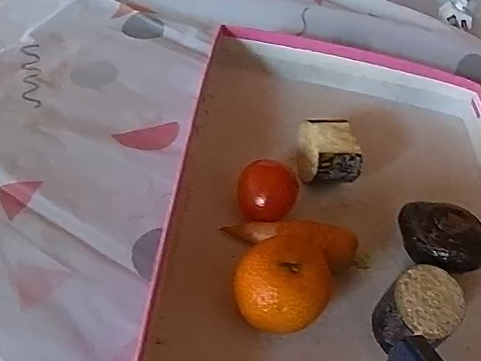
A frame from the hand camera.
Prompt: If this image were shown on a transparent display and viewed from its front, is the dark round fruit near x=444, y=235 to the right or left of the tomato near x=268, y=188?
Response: right

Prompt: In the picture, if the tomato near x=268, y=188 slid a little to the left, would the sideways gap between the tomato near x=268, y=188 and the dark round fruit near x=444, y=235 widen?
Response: yes

